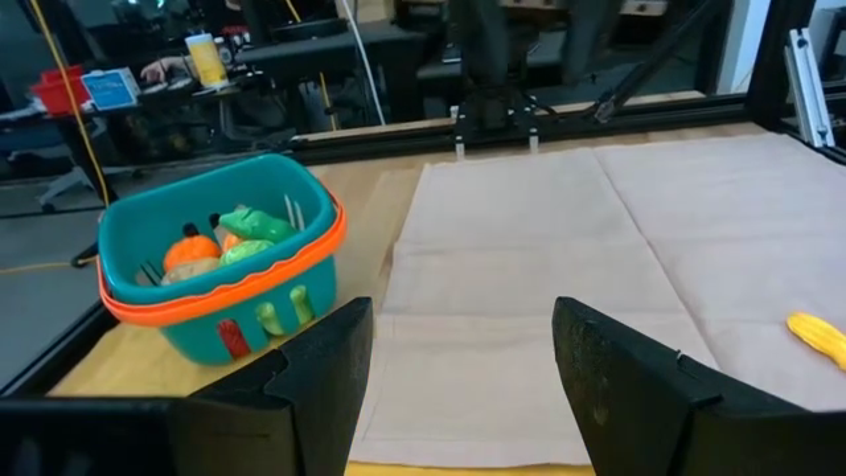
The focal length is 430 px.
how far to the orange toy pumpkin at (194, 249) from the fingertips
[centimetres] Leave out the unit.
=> 38.6
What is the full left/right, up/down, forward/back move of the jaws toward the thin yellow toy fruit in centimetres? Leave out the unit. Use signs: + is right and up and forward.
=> [23.2, -8.7, 13.5]
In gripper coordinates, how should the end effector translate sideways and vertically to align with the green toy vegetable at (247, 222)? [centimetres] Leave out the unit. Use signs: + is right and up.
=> [-16.8, -5.6]
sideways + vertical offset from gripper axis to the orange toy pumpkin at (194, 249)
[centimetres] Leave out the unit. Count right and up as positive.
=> [-23.7, -9.2]
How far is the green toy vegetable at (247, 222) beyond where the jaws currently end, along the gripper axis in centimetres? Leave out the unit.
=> 26.0
